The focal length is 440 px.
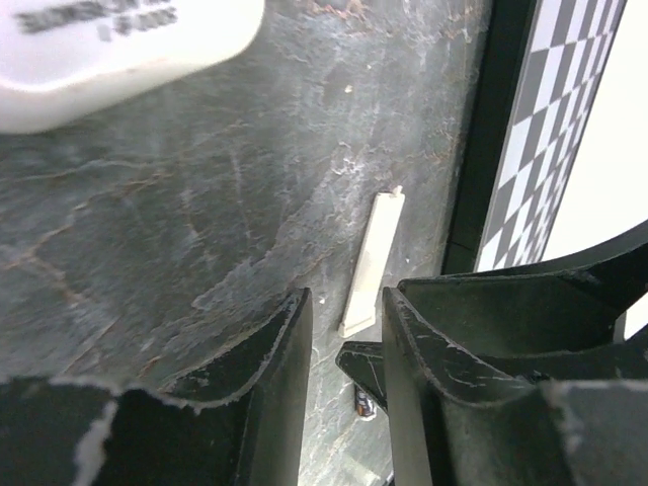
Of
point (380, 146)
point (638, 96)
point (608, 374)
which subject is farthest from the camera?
point (638, 96)

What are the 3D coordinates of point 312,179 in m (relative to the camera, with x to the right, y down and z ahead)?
(-0.003, -0.019, 0.134)

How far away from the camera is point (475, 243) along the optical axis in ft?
0.798

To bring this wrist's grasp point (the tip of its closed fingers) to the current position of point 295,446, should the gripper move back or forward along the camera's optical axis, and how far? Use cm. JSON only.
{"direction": "back", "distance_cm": 4.5}

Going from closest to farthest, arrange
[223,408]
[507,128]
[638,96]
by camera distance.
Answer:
[223,408] → [507,128] → [638,96]

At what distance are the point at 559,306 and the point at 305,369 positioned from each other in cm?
10.3

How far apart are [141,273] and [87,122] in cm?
3.4

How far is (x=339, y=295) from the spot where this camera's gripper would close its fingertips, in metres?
0.026

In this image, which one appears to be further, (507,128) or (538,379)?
(507,128)

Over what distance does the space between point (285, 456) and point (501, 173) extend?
19.2cm

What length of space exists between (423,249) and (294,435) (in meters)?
0.150

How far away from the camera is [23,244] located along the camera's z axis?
76mm

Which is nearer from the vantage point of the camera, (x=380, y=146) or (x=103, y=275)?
(x=103, y=275)

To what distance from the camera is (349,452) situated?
0.250m

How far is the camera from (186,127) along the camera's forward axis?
93 mm

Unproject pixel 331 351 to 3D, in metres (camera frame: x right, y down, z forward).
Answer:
(0.003, 0.046, 0.187)

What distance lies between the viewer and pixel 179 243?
10.3cm

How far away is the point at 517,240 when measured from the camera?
0.344 metres

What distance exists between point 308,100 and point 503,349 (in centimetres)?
13.2

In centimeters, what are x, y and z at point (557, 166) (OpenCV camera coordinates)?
(21.0, -6.9, 38.0)

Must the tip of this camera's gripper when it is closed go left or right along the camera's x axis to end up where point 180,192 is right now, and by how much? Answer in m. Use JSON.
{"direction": "left", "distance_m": 0.038}

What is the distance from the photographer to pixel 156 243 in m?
0.098

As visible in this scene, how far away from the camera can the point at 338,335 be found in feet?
0.612

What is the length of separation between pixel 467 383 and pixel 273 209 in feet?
0.240

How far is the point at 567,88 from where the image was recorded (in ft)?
0.985

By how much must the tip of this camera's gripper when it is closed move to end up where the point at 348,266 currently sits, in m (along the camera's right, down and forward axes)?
(0.003, -0.010, 0.024)

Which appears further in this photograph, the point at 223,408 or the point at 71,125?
the point at 71,125
